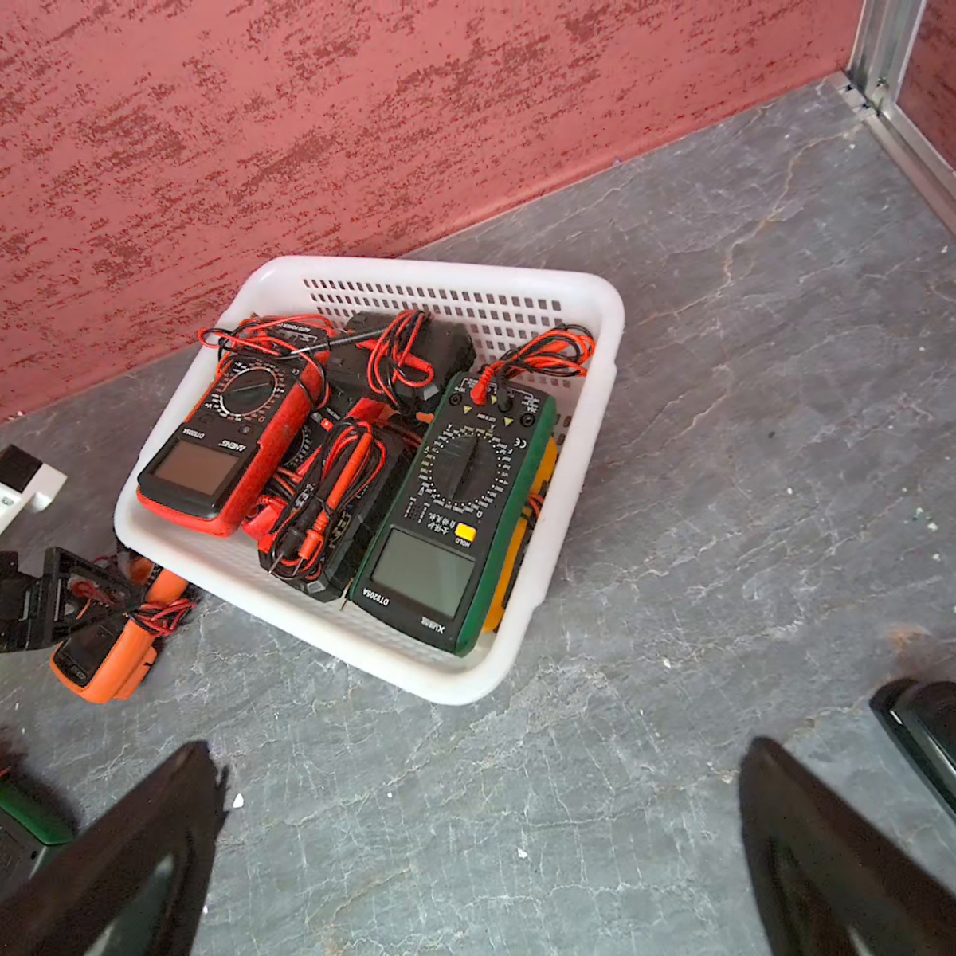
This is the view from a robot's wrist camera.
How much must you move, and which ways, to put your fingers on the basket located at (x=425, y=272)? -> Shift 3.7 centimeters left, 3.0 centimeters up and 36.9 centimeters forward.
